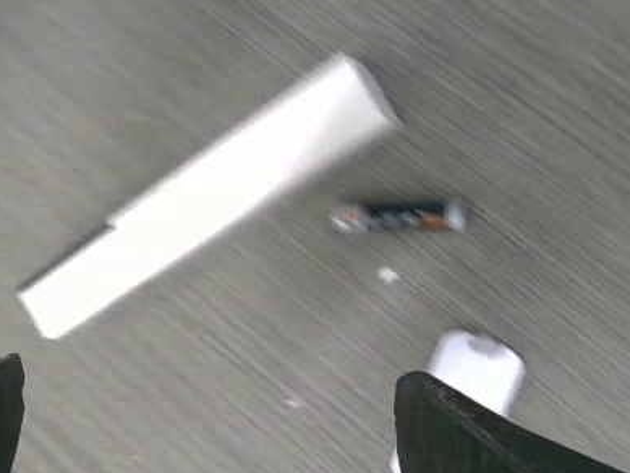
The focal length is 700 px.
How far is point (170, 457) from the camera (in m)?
0.299
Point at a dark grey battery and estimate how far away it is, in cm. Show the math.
Position in the image: (428, 216)
Edge pixels: (331, 216), (468, 214)
Size in the image = √((468 - 331)² + (216 - 214)²) = 137 px
Actual size ≈ 4.6 cm
Distance from the camera = focal length · actual size / size in the image = 700 · 4.6 / 137 = 23.5 cm
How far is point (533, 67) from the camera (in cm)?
21.8
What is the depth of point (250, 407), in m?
0.279
